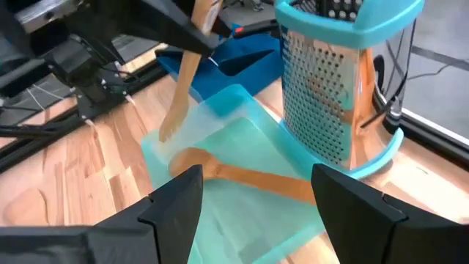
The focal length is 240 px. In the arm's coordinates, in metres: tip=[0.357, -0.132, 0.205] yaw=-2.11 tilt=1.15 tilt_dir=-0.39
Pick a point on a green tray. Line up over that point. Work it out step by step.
Green tray: at (242, 219)
Where the gripper would land: below the image
Error right in the image ≈ -0.074 m
Error up in the image ≈ 0.072 m
Image right, in the arm's axes = (cos(yaw), sin(yaw)) = (cos(-2.11), sin(-2.11)) = (-0.513, -0.858)
Image up, in the arm's axes = (-sin(yaw), cos(yaw)) = (0.858, -0.513)
Move = error right × image right + error up × image up = -0.074 × (-0.513, -0.858) + 0.072 × (0.858, -0.513) = (0.100, 0.027) m
Goal = tip + move = (0.357, -0.132) + (0.100, 0.027) = (0.457, -0.105) m
Length of the move = √(0.100² + 0.027²) = 0.104 m
Lined up before the move (within 0.02 m)? 0.104 ≥ 0.02, so no
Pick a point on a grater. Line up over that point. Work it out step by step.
Grater: at (341, 81)
Where the gripper would land: below the image
Error right in the image ≈ 0.068 m
Error up in the image ≈ 0.120 m
Image right, in the arm's axes = (cos(yaw), sin(yaw)) = (cos(-2.11), sin(-2.11)) = (-0.513, -0.858)
Image up, in the arm's axes = (-sin(yaw), cos(yaw)) = (0.858, -0.513)
Move = error right × image right + error up × image up = 0.068 × (-0.513, -0.858) + 0.120 × (0.858, -0.513) = (0.068, -0.120) m
Goal = tip + move = (0.357, -0.132) + (0.068, -0.120) = (0.425, -0.252) m
Length of the move = √(0.068² + (-0.120)²) = 0.138 m
Lined up before the move (within 0.02 m)? 0.138 ≥ 0.02, so no
